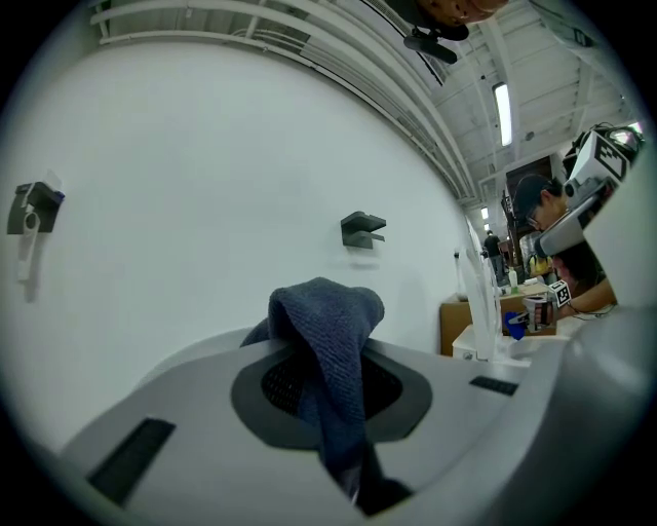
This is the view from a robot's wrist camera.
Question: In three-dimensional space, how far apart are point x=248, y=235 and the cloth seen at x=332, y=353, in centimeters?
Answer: 39

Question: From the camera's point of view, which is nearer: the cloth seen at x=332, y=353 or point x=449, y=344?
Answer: cloth seen at x=332, y=353

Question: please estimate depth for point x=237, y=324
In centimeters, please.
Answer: 32

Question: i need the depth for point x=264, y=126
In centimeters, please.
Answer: 47

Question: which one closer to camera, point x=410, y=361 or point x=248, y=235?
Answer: point x=410, y=361

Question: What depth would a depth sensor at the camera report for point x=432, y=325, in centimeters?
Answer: 88

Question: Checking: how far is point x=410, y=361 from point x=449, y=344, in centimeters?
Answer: 130

